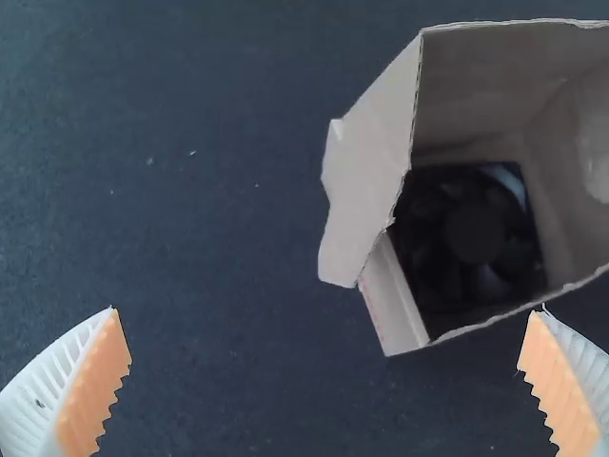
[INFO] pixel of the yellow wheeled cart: Can't see any yellow wheeled cart
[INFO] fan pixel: (471, 239)
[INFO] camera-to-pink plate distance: Not in the image
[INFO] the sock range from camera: No sock in this image
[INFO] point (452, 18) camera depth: 0.42 metres
